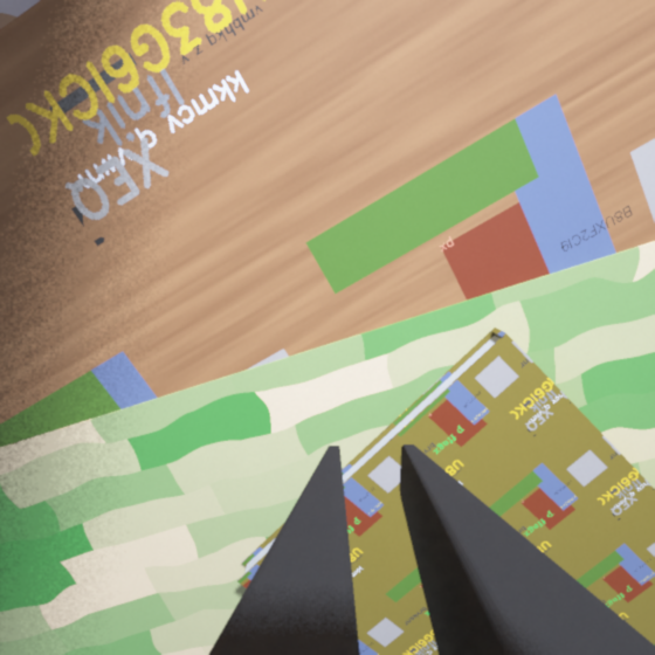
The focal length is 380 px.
Estimate, in the real 3D scene, the distance from the spot at pixel 647,445 to the book near 514,474. I need it in mm.
65
Determine whether the spot at pixel 558,34 or the book near 514,474 is closer to the camera.
spot at pixel 558,34
Let me know the depth of the spot at pixel 613,559. I need it in mm.
166
How far do you reckon the spot at pixel 295,82 is from the spot at pixel 558,34, in mm?
91
70 mm — is the spot at pixel 636,179 closer than that to the camera?
no
Report the depth value at the spot at pixel 295,82. I need it in mm.
130
